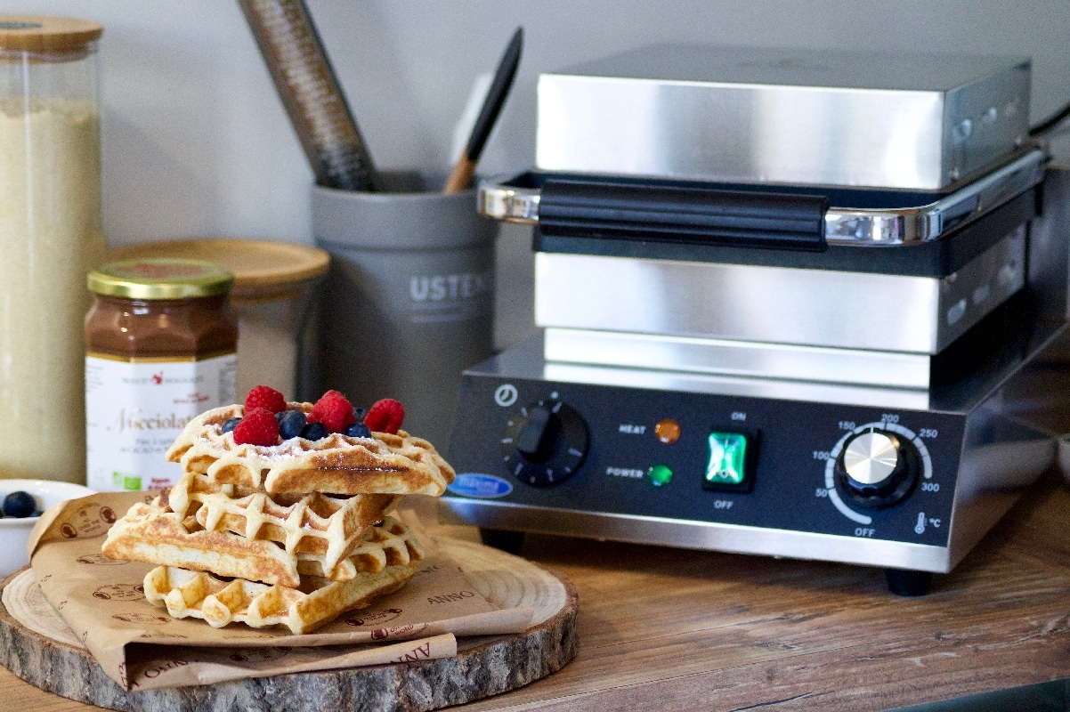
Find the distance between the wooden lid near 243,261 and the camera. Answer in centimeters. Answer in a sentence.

The range from the camera to the wooden lid near 243,261 is 116.7 cm.

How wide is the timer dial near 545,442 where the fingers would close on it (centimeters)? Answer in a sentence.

The timer dial near 545,442 is approximately 4.2 cm in width.

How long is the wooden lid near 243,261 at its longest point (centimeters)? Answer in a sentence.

The estimate for the length of the wooden lid near 243,261 is 11.4 cm.

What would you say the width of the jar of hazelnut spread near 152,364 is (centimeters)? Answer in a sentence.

Width-wise, the jar of hazelnut spread near 152,364 comes in at 7.2 cm.

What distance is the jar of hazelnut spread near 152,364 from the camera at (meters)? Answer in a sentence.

The camera sees the jar of hazelnut spread near 152,364 at a depth of 1.023 m.

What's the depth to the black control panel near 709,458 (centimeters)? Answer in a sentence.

The range from the camera to the black control panel near 709,458 is 99.1 cm.

